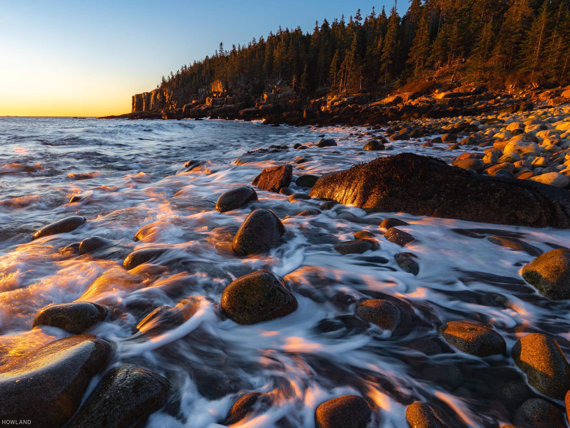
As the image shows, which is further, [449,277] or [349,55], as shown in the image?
[349,55]

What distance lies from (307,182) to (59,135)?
20356 millimetres

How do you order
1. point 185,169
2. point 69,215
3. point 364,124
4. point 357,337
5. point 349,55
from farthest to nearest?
point 349,55, point 364,124, point 185,169, point 69,215, point 357,337

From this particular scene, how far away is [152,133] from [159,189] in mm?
19922

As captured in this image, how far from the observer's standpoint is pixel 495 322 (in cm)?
232

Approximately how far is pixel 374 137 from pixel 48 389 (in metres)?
15.5

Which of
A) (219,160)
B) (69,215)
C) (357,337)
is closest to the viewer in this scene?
(357,337)

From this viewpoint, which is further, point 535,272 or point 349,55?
point 349,55

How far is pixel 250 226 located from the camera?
3.61 m

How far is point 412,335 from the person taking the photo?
2.21 meters

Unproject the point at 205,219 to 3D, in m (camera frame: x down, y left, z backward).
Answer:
(0.10, 1.41, -4.86)

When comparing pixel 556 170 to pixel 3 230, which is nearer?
pixel 3 230

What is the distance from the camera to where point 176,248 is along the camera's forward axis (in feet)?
12.2

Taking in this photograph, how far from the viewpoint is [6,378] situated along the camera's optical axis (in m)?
1.47

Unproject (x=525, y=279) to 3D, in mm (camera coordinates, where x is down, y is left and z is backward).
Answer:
(648, -2367, -2777)

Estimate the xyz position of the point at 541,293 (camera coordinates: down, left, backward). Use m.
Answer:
(0.72, -2.34, -2.57)

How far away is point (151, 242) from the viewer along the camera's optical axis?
399cm

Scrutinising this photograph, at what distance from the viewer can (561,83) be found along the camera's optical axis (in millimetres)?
33768

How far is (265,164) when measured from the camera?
9.60 meters

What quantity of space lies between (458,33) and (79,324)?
6321cm

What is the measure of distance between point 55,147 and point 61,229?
12.5 m

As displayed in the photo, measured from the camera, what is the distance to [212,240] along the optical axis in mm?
4019

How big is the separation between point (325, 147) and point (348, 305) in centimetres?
1045
